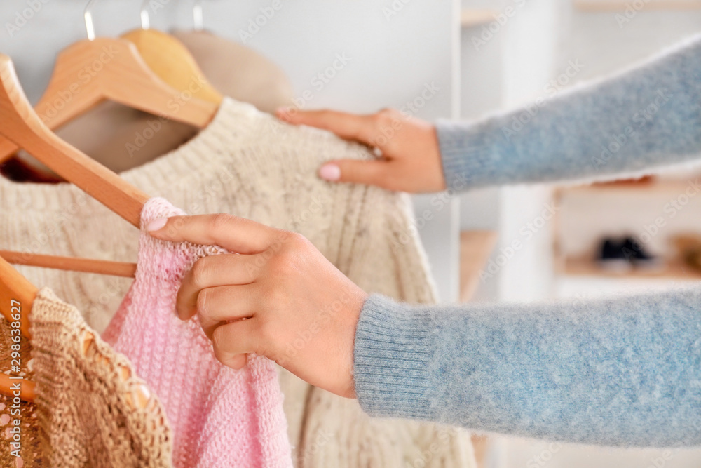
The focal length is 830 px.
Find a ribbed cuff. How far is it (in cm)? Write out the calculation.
Pixel: (393, 359)
Opposite edges: (386, 297), (397, 417)
Apparent size = sqrt((397 - 386)^2 + (417 - 297)^2) = 121 px
Real size: about 8.0 cm
Depth = focal length * real size / apparent size = 830 * 8.0 / 121 = 54.9 cm
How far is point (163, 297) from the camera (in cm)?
58.0
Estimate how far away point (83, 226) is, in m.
0.712
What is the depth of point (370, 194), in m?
0.741
